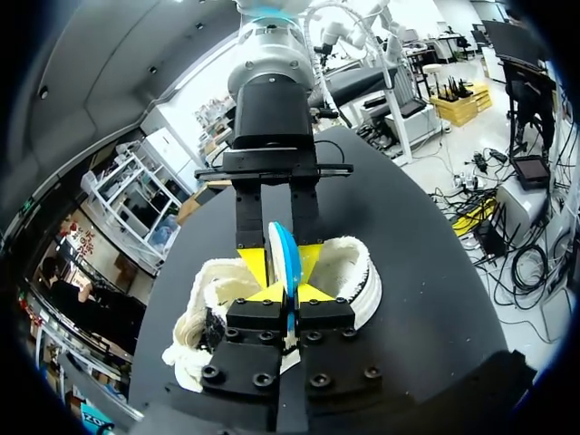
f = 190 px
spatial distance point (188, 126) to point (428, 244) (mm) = 5383
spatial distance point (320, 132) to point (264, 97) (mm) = 409
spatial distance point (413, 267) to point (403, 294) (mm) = 27
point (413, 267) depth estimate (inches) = 5.8
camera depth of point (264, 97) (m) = 0.141
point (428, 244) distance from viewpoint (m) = 0.152
